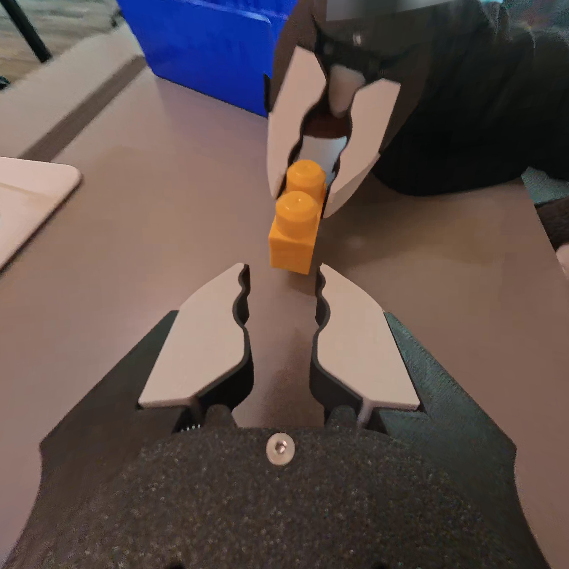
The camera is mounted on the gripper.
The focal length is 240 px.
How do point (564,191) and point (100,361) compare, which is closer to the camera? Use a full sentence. Of point (564,191) and point (100,361), the shallower in depth is point (100,361).
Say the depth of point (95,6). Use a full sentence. Point (95,6) is at a depth of 111.6 inches.
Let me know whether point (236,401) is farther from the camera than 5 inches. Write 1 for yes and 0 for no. 0
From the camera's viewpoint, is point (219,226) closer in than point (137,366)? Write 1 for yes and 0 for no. 0
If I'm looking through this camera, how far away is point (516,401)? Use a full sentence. In this image, the depth of point (516,401) is roughly 6.5 inches.
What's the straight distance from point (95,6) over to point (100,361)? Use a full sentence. Between point (95,6) and point (100,361), the distance is 187.5 inches.
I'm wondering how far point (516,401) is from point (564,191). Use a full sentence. Measured point to point, point (564,191) and point (516,401) are 10.8 inches apart.
